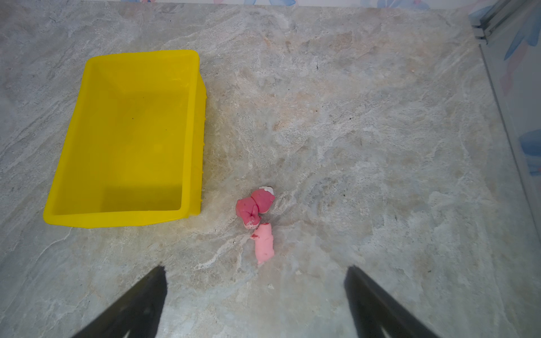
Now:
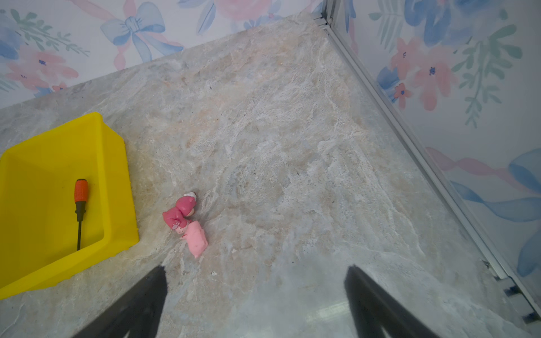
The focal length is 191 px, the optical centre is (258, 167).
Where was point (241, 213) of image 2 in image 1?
[316, 234]
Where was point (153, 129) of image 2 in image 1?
[241, 91]
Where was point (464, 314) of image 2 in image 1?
out of view
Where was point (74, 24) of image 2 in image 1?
out of view
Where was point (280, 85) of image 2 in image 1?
[402, 98]
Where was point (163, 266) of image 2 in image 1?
[218, 254]
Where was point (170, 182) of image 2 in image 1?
[246, 163]
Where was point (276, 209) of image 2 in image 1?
[359, 248]
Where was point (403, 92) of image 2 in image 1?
out of view
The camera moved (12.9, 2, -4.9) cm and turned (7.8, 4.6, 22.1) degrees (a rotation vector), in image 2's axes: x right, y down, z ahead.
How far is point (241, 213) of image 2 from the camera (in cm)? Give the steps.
Same point in image 1: (316, 234)
Lens distortion: small
With the camera's turn undone = (316, 234) rotated by (-7.8, -4.6, -22.1) degrees = (329, 237)
Parallax in x = 329 - 241 = 88 px
Pixels from centre = 329 - 258 = 71 px
Depth = (focal length * move right - pixels from centre * move ahead) / parallax = (191 * 12.9 - 71 * (-4.9)) / 88 = (2463.9 - (-347.9)) / 88 = 2811.8 / 88 = 32.0 cm
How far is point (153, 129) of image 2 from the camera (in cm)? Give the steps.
Same point in image 1: (241, 91)
Lens distortion: small
With the camera's turn undone = (241, 91) rotated by (-7.8, -4.6, -22.1) degrees = (205, 133)
Parallax in x = 205 - 153 = 52 px
Pixels from centre = 205 - 258 = -53 px
Depth = (focal length * move right - pixels from centre * move ahead) / parallax = (191 * 12.9 - (-53) * (-4.9)) / 52 = (2463.9 - 259.7) / 52 = 2204.2 / 52 = 42.4 cm
